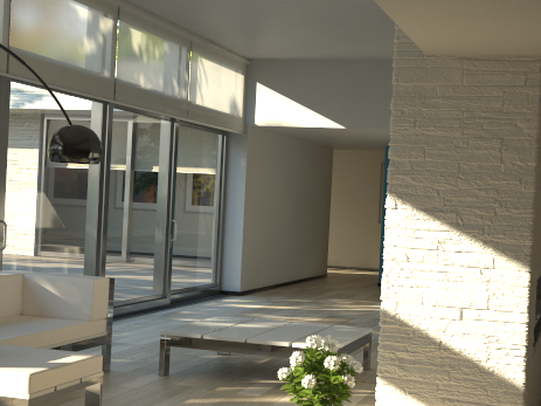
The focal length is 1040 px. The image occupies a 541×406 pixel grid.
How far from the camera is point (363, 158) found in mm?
20322

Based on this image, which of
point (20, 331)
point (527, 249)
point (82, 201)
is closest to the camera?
point (527, 249)

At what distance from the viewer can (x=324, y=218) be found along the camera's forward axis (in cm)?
1751

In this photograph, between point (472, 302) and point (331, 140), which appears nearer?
point (472, 302)

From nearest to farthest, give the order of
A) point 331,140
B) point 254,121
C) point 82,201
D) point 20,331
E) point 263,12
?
point 20,331 < point 82,201 < point 263,12 < point 254,121 < point 331,140

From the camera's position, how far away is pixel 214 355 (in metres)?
8.11

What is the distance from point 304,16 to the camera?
10.2 metres

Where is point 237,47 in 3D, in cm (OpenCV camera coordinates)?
(-39, -185, 1239)

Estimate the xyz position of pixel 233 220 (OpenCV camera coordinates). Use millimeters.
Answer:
(-486, 228, 13395)

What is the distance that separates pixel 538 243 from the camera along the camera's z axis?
210 inches

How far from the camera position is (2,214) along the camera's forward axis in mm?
7955

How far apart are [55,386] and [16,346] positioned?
66cm

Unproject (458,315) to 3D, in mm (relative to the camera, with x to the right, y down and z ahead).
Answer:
(890, 531, 4915)

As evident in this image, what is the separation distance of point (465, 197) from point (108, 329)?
10.1 feet

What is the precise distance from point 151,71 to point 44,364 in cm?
584

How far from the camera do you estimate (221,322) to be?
772 cm

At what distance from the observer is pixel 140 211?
10.8 m

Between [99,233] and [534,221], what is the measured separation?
556 cm

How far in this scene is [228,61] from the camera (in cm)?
1268

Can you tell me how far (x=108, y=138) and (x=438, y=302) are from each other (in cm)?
536

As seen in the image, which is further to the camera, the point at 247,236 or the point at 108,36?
the point at 247,236

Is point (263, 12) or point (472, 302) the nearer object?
point (472, 302)

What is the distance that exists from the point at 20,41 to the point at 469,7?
5057 mm
